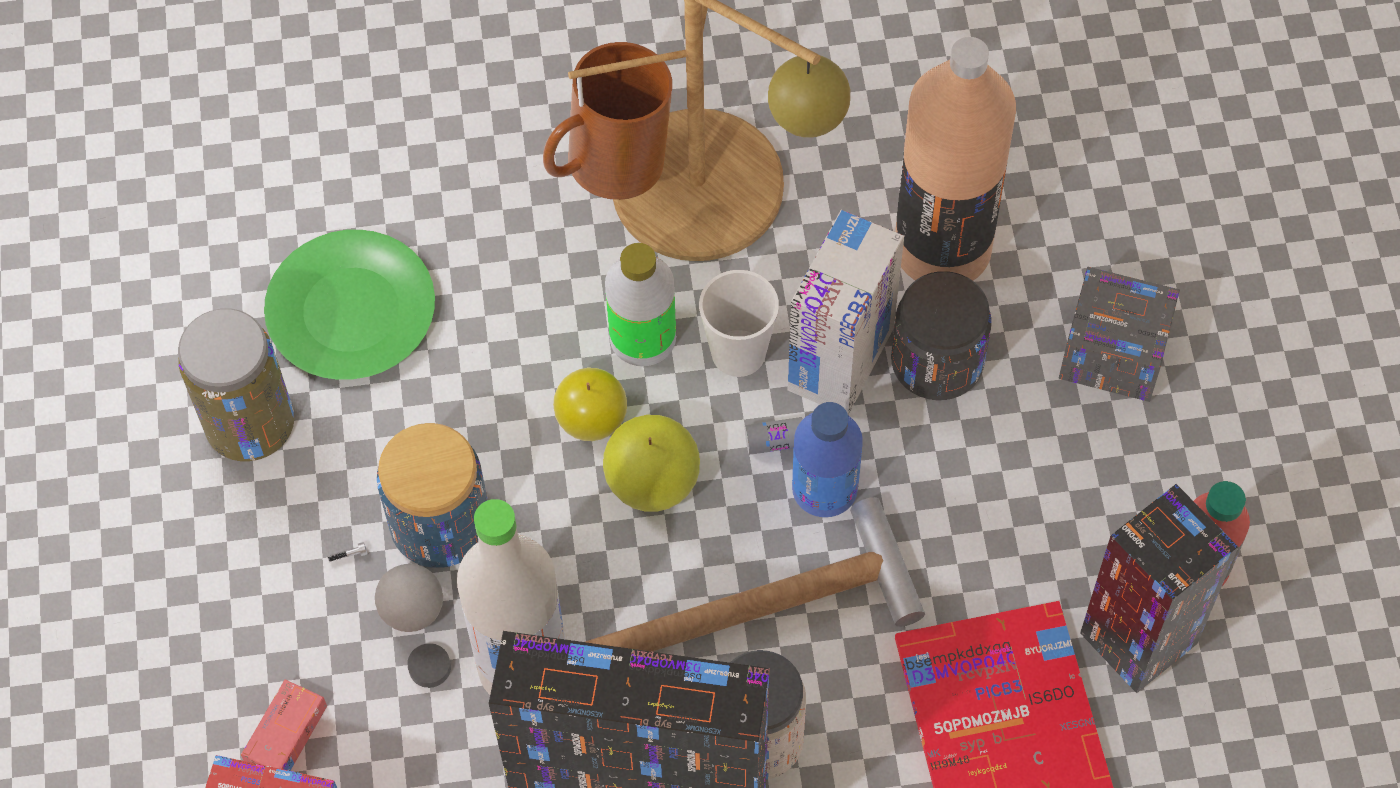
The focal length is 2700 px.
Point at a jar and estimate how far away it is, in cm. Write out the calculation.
Pixel: (941, 336)
Opposite edges: (933, 399), (949, 272)
Apparent size = sqrt((949 - 933)^2 + (399 - 272)^2) = 128 px
True size: about 11.5 cm
Distance from the camera = focal length * true size / apparent size = 2700 * 11.5 / 128 = 242.6 cm
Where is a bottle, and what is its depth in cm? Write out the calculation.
Pixel: (641, 306)
Opposite edges: (607, 306), (674, 302)
Apparent size = sqrt((674 - 607)^2 + (306 - 302)^2) = 67 px
True size: about 5.7 cm
Distance from the camera = focal length * true size / apparent size = 2700 * 5.7 / 67 = 229.7 cm
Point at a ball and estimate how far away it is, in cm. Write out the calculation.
Pixel: (408, 597)
Opposite edges: (375, 598), (442, 598)
Apparent size = 442 - 375 = 67 px
True size: about 5.5 cm
Distance from the camera = focal length * true size / apparent size = 2700 * 5.5 / 67 = 221.6 cm
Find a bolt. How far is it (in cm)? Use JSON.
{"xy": [350, 552], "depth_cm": 229.2}
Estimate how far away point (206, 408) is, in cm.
225.0
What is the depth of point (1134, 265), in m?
2.418
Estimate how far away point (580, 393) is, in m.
2.302
